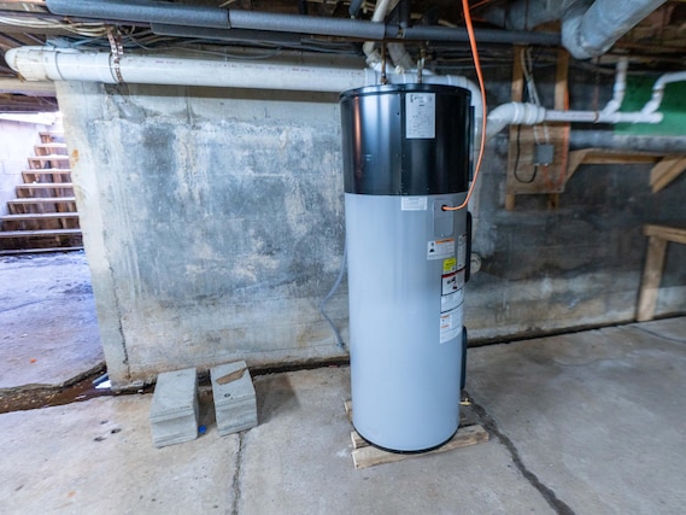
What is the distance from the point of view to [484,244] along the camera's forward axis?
259cm

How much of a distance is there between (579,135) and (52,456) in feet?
11.6

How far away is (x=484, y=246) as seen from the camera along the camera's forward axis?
2.59 m

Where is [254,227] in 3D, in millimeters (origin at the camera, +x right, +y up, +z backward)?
(-522, 178, -2210)

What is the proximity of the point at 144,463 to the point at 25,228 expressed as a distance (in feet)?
20.6

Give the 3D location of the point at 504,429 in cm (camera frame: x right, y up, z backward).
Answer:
(79, -85, -183)

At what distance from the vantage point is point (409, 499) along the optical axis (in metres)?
1.46

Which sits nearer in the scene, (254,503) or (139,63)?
(254,503)

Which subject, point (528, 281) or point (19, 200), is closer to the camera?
point (528, 281)

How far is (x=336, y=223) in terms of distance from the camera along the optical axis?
2.31 m

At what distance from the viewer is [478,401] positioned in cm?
206

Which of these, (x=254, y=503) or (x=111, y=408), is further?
(x=111, y=408)

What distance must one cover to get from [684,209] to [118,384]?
14.0 ft

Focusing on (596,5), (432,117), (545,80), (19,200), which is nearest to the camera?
(432,117)

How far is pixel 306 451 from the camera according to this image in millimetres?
1727

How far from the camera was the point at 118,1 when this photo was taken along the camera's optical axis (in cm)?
147

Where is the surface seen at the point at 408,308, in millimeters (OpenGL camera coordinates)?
(257, -201, -1478)

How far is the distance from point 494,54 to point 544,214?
44.3 inches

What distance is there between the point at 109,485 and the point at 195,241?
1.21m

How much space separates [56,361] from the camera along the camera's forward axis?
2.52m

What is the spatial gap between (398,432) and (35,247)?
6.73 metres

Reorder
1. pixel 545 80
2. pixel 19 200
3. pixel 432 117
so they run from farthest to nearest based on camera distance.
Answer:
pixel 19 200 → pixel 545 80 → pixel 432 117

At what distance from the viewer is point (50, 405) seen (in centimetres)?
210
